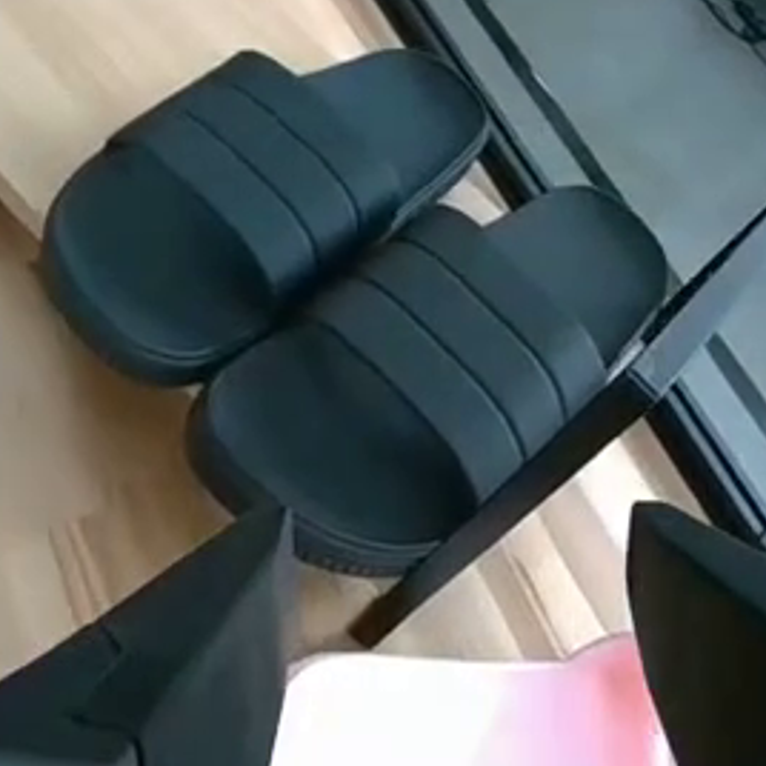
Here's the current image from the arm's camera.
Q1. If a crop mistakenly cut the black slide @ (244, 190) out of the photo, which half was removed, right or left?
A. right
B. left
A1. B.

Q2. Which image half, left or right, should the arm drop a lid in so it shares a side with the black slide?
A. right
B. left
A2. B.

